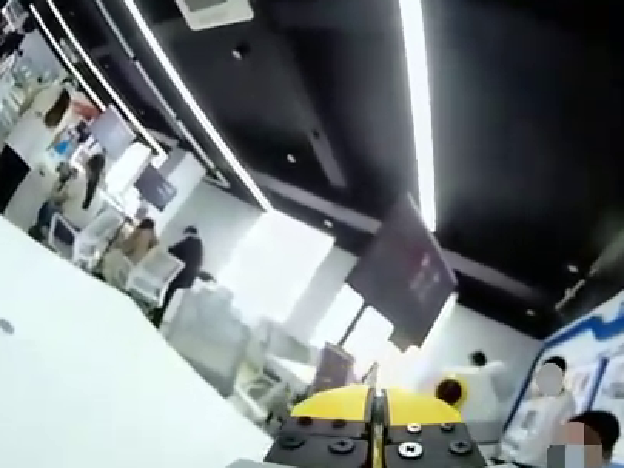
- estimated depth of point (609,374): 142 cm
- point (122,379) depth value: 59 cm
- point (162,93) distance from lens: 467 cm
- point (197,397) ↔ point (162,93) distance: 525 cm
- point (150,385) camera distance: 66 cm
